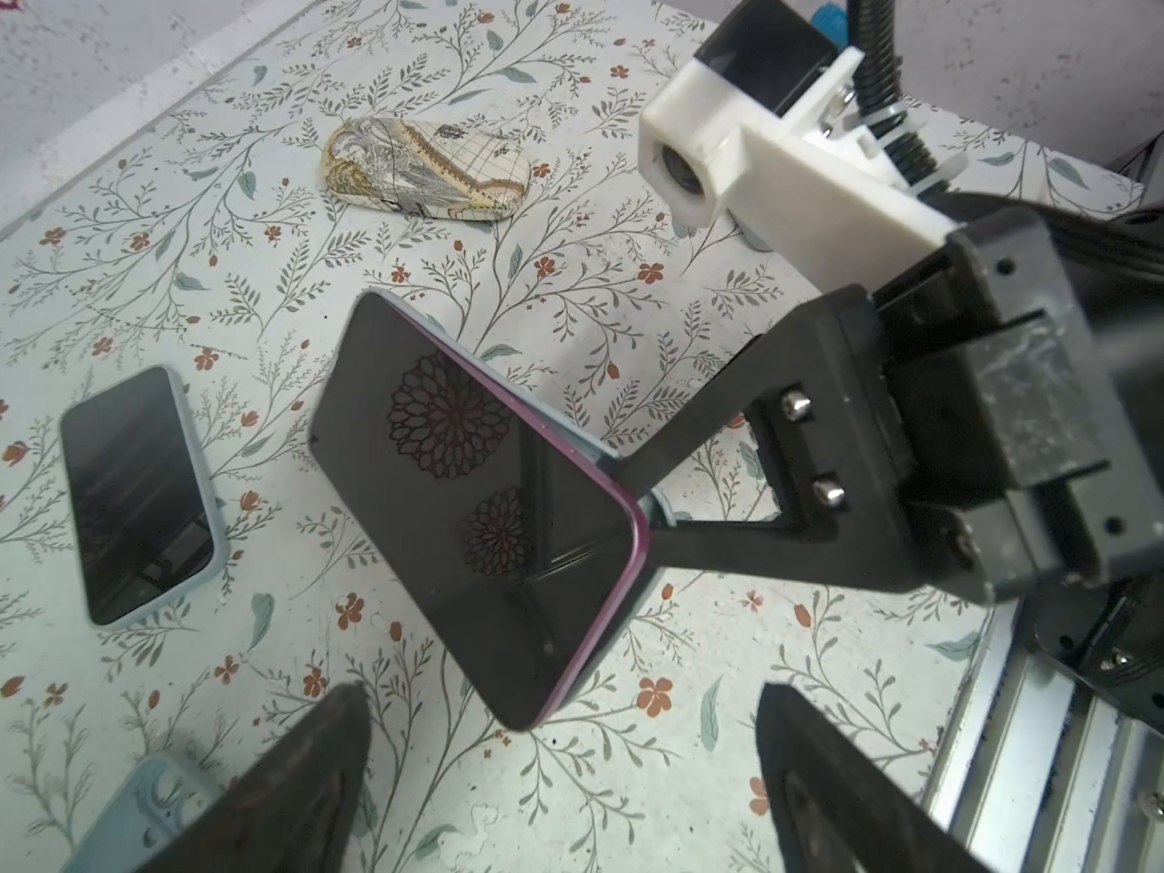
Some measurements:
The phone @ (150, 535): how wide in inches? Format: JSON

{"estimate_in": 3.1}

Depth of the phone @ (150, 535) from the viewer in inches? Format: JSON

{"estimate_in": 10.9}

